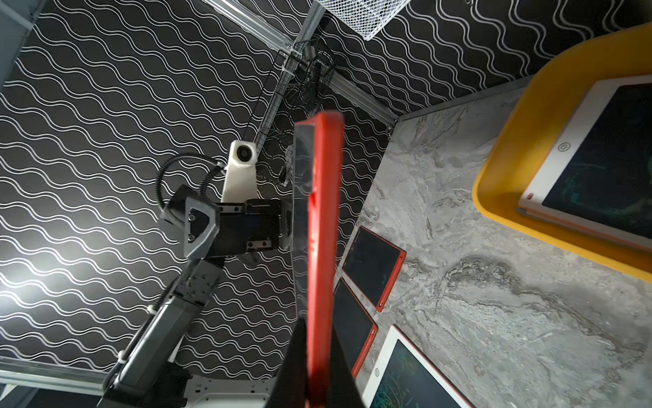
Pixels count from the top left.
As far as I can tell, the spot at pixel x=590, y=191 is 0.32 m from the camera.
As far as I can tell, the spot at pixel x=258, y=82 is 0.71 m from the camera.
As far as I can tell, the spot at pixel x=400, y=322 is 0.51 m from the camera.
As far as I can tell, the spot at pixel x=421, y=235 is 0.54 m from the camera.
As far as I can tell, the spot at pixel x=174, y=341 is 0.32 m from the camera.
As far as I can tell, the spot at pixel x=262, y=286 is 0.78 m from the camera.
The scene depth at the spot at pixel x=554, y=142 is 0.38 m.
Straight-line distance, the spot at pixel x=262, y=286 to the spot at pixel x=400, y=322: 0.47 m.
